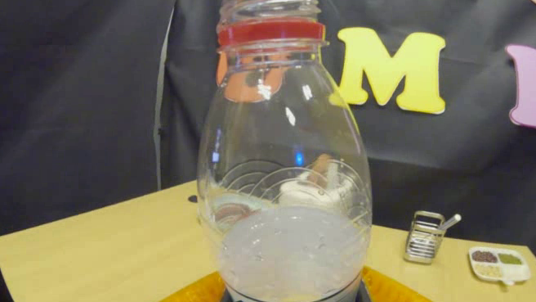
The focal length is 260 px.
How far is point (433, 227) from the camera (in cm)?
52.3
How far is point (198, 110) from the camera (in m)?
0.962
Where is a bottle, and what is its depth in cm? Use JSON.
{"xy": [282, 163], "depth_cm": 8.0}
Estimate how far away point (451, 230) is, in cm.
68.3
